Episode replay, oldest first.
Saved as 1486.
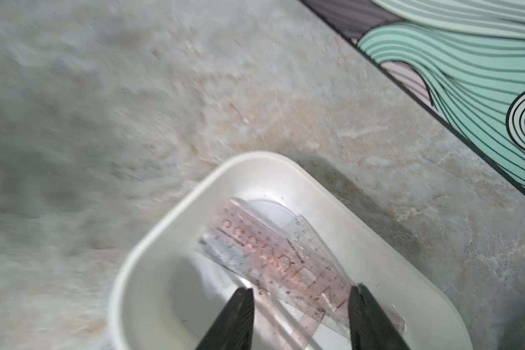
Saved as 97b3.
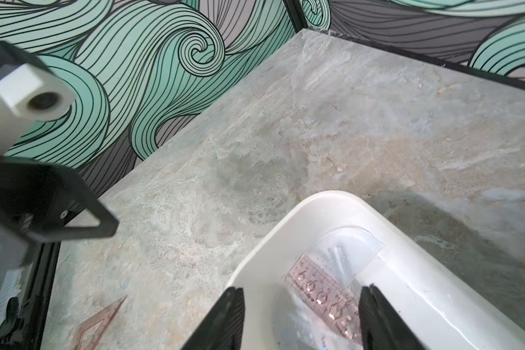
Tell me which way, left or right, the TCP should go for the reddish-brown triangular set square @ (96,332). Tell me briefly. Left, that's it.
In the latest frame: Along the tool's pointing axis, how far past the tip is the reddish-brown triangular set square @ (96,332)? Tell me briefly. Estimated 144 mm.
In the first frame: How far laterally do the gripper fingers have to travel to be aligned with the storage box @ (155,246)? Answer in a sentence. My estimate is 107 mm left.
